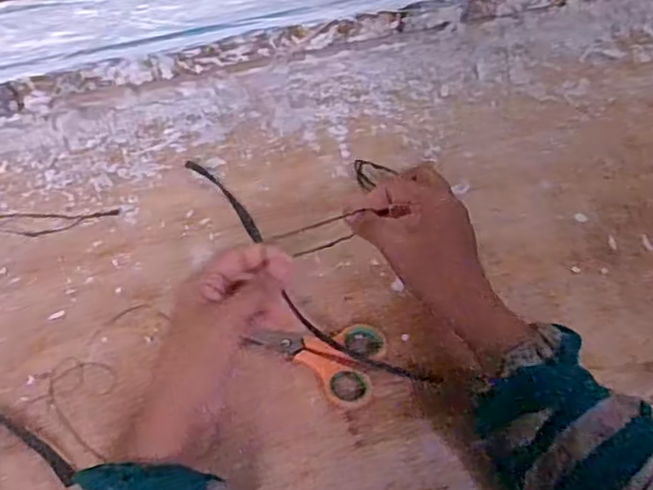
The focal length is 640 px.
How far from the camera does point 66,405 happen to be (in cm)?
45.9

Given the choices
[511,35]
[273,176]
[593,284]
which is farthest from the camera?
[511,35]

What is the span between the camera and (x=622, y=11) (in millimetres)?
713

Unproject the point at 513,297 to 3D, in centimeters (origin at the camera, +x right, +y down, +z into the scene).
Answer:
(14.8, 4.3, 51.0)

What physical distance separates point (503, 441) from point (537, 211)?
0.22 metres

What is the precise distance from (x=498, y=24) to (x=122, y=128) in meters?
0.40

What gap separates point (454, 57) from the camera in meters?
0.67

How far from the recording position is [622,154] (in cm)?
60.1

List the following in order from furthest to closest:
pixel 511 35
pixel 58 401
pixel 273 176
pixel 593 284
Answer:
pixel 511 35 → pixel 273 176 → pixel 593 284 → pixel 58 401

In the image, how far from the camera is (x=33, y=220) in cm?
54.9

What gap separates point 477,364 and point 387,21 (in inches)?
15.08

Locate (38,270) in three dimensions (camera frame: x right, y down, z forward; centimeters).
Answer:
(-23.5, 2.2, 51.8)

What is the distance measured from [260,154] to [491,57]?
262 millimetres

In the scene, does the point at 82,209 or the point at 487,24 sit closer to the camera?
the point at 82,209

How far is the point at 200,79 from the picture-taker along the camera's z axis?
643 mm

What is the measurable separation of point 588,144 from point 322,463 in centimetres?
38.1

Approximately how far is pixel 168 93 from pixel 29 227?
18.8cm

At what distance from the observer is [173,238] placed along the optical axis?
1.771ft

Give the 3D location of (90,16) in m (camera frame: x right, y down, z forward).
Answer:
(-0.217, -0.207, 0.603)

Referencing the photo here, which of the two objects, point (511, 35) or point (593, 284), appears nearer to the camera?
point (593, 284)

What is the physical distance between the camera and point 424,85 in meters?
0.65

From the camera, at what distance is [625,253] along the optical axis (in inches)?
21.24

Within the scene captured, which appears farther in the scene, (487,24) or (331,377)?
(487,24)
